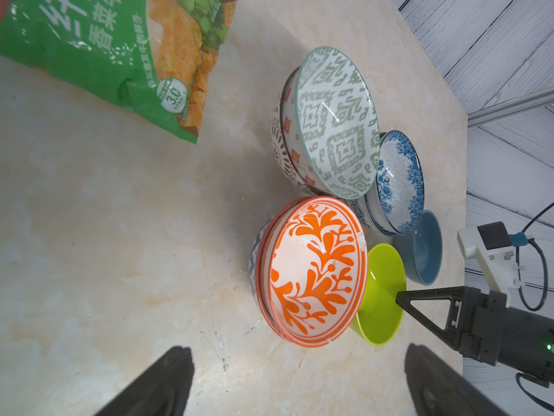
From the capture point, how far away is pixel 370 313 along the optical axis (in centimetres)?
30.4

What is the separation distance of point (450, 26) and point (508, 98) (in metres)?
0.346

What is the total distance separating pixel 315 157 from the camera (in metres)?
0.244

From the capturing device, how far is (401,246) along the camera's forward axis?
34.1 cm

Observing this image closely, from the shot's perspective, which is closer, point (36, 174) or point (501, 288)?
point (36, 174)

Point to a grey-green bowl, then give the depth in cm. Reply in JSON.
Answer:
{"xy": [337, 122], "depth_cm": 25.1}

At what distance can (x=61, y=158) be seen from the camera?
15.5 centimetres

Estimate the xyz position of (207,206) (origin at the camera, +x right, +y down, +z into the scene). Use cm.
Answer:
(-5.9, -0.1, 20.5)

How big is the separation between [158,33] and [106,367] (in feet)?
0.673

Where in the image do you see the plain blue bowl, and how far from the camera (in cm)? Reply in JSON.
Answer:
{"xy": [422, 248], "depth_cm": 39.8}

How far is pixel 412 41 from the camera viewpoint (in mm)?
474

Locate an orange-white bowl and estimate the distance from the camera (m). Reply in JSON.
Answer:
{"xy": [314, 269], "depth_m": 0.227}

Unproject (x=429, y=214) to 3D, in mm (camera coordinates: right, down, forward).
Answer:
(260, 10, 381)

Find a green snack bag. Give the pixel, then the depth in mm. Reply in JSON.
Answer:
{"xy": [113, 54], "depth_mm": 145}

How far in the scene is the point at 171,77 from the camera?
0.162 m

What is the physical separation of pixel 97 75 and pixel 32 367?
16.4cm

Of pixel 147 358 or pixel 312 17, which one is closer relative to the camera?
pixel 147 358

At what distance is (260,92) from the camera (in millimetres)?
246

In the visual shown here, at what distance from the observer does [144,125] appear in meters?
0.182

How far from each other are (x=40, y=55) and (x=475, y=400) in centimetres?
23.5

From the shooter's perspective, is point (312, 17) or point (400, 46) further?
point (400, 46)
